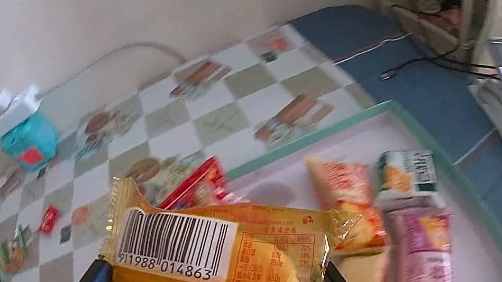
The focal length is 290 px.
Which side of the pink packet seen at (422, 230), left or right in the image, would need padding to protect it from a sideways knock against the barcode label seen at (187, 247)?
left
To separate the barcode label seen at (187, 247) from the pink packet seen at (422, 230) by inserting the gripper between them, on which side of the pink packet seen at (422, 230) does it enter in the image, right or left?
left
